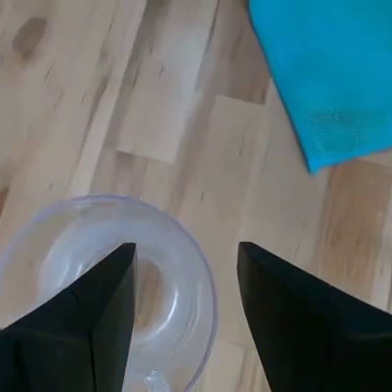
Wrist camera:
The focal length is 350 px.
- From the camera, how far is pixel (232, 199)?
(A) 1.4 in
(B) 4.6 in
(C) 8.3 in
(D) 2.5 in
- (C) 8.3 in
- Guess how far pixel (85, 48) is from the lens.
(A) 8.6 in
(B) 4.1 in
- (A) 8.6 in
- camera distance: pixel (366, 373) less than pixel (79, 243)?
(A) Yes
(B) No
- (A) Yes
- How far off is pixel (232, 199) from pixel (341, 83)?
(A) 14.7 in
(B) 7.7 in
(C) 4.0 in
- (C) 4.0 in
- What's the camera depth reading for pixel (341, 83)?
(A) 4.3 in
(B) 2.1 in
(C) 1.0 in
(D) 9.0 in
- (D) 9.0 in
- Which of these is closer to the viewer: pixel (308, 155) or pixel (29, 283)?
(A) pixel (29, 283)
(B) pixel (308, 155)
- (A) pixel (29, 283)
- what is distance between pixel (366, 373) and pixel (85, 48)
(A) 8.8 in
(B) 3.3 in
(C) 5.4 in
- (A) 8.8 in
